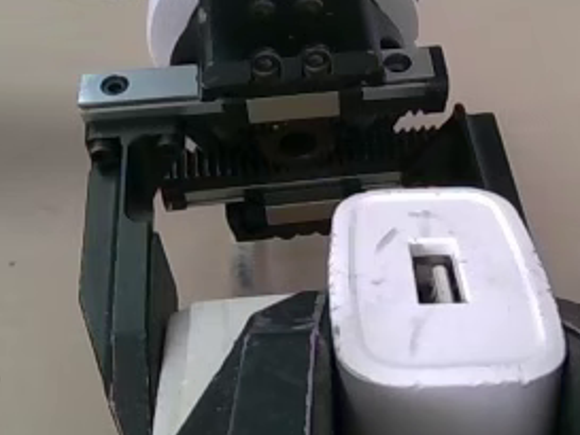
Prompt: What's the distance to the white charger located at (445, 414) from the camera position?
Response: I'd estimate 7.4 centimetres.

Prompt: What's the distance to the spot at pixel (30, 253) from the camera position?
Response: I'd estimate 25.4 centimetres.

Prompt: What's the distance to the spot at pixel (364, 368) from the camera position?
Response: I'd estimate 7.5 centimetres.

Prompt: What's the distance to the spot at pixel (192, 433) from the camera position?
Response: I'd estimate 6.8 centimetres.

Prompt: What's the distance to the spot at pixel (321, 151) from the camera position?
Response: I'd estimate 17.8 centimetres.

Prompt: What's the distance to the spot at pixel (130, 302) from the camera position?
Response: I'd estimate 15.6 centimetres.

